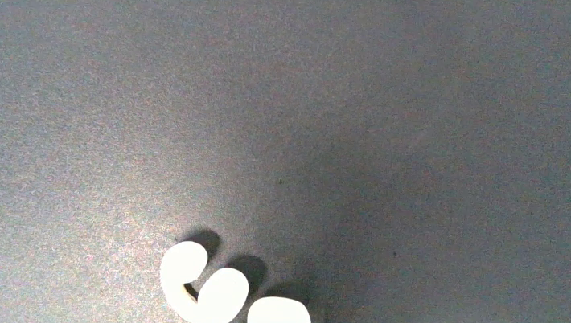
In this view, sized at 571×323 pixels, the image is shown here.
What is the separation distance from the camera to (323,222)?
109 millimetres

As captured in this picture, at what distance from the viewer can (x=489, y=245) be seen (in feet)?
0.361

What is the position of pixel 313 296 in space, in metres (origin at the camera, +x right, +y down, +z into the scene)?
(0.009, 0.043, 0.111)

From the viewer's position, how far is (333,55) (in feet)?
0.351

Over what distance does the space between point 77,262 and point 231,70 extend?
7.9 cm

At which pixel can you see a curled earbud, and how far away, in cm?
(205, 291), 10.1 cm

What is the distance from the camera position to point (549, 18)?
106mm

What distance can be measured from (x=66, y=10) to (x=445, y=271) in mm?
144

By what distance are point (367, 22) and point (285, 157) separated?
0.158 feet

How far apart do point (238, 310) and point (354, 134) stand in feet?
0.211

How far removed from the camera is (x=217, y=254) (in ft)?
0.360

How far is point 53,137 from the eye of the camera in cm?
10.8

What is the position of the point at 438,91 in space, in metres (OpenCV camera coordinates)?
(0.047, -0.021, 0.108)

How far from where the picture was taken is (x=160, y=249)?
0.110m

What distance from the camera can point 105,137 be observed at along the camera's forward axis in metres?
0.108
